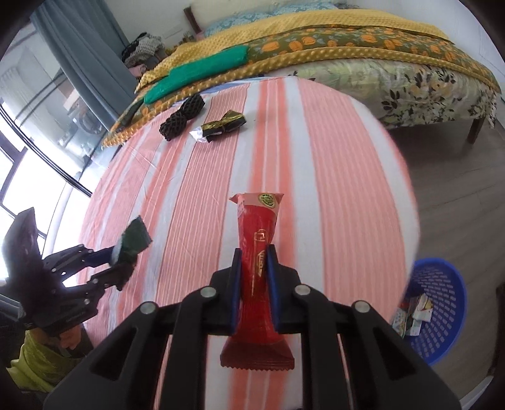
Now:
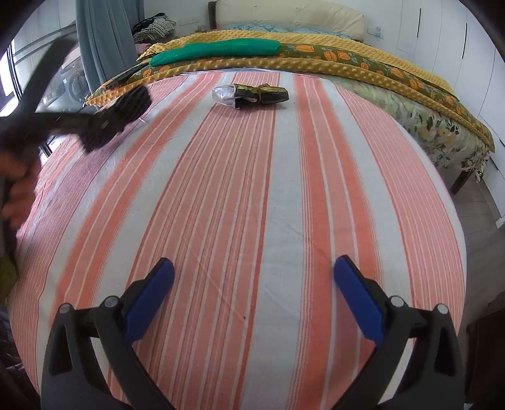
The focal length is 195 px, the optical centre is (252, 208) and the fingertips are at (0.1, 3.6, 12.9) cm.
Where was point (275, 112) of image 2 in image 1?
[238, 136]
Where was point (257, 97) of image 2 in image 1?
[221, 130]
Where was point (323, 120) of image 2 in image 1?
[275, 132]
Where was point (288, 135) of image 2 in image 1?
[244, 160]
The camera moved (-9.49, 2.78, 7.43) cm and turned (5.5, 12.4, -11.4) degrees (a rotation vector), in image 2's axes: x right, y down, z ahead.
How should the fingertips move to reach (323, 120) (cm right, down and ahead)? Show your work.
Match in image 1: (275, 132)
Lens distortion: too large to triangulate
Depth ≈ 20.9 cm
Right of the camera ≈ 8.8 cm
Down from the camera ≈ -10.8 cm
From the fingertips = (right, down, depth) − fingertips = (8.8, -10.8, 20.9) − (0.1, 3.6, 12.9) = (8.7, -14.4, 8.0) cm
Between the fingers? no
